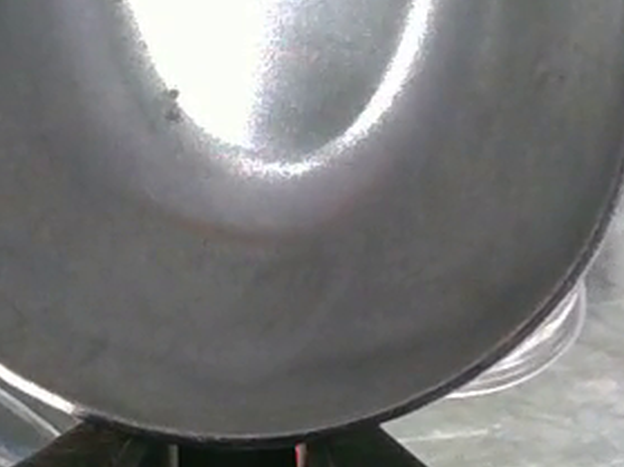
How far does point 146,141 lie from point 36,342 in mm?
32

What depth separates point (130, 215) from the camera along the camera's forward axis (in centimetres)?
12.3

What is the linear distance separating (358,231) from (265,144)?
0.70 inches

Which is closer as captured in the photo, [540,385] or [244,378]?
[244,378]

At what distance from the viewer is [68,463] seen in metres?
0.09

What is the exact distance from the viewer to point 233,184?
5.03 inches

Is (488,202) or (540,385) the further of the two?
(540,385)

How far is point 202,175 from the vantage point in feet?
0.42

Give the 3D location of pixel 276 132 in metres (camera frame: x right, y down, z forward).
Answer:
(-0.005, -0.013, 0.129)

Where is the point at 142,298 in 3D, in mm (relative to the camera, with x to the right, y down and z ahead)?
(-21, 8, 118)

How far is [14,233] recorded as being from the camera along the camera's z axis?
0.11 metres

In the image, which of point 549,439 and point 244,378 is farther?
point 549,439

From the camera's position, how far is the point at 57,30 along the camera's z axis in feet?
0.40

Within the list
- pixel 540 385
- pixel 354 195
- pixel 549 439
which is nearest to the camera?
pixel 354 195

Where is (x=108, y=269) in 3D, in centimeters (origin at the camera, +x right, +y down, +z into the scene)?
(-2.5, 0.4, 11.8)

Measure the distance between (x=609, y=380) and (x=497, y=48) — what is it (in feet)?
0.56

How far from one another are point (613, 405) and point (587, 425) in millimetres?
14

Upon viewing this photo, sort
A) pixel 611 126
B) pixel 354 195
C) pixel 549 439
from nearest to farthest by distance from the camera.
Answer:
pixel 611 126 < pixel 354 195 < pixel 549 439

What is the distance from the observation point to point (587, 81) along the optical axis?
107mm

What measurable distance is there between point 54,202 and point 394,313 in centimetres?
4.4

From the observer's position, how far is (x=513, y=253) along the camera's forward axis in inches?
4.32

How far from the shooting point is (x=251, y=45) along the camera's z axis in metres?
0.13

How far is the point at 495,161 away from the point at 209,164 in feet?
0.12
